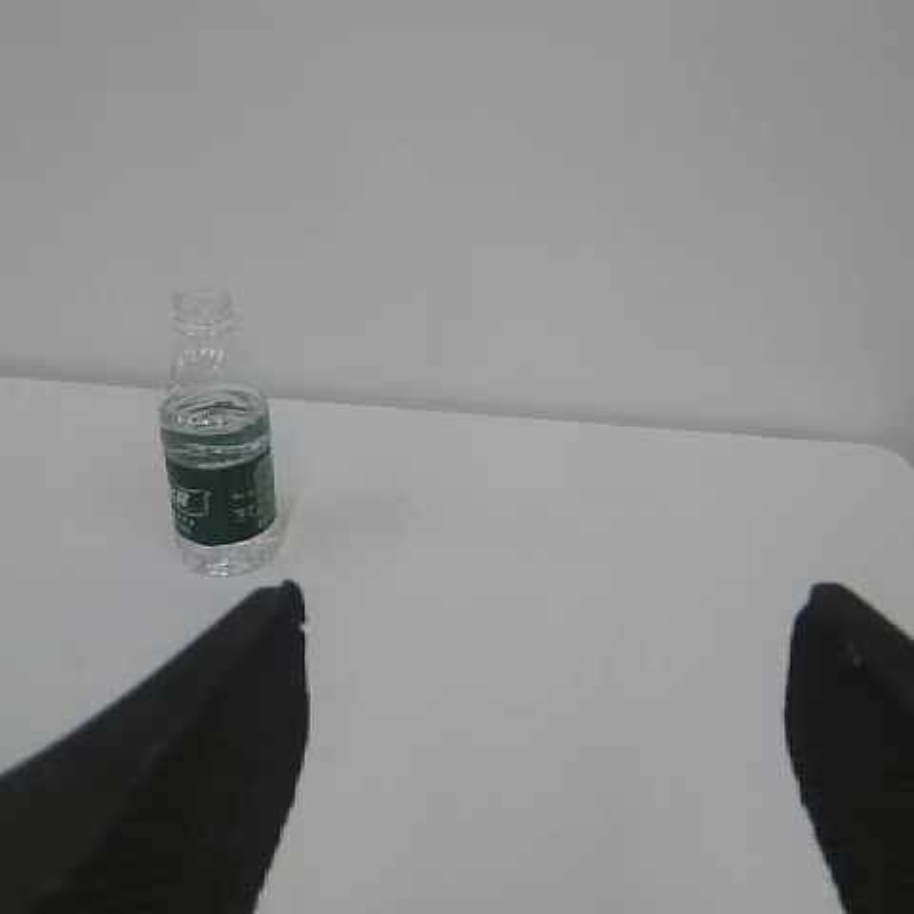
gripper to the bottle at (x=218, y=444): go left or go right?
left
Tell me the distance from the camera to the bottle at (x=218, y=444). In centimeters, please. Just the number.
52.4
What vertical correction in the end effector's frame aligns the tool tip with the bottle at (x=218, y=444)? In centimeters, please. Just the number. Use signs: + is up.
-15.5
